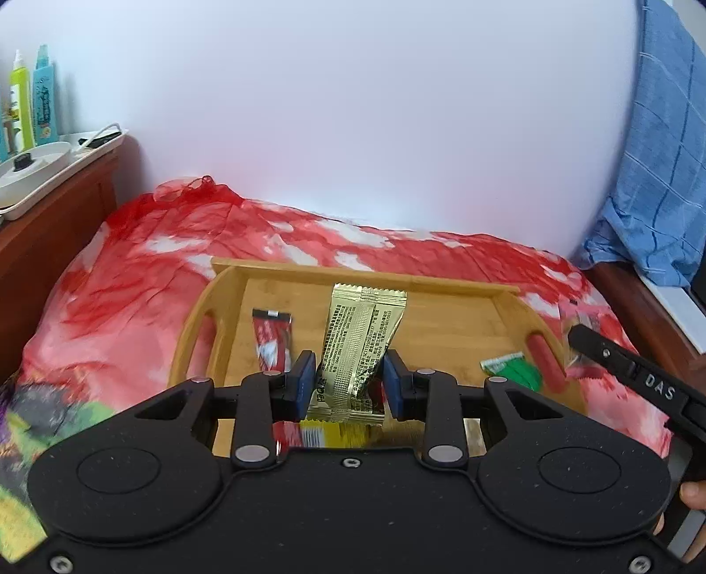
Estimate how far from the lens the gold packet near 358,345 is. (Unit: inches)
approximately 5.3in
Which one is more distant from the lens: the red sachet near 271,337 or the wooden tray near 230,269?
the wooden tray
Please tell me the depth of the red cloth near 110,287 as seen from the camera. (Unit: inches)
approximately 12.8in
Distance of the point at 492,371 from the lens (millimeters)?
approximately 292mm
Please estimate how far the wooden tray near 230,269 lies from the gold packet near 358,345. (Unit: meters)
approximately 0.242m
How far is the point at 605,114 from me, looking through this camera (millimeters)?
approximately 444mm
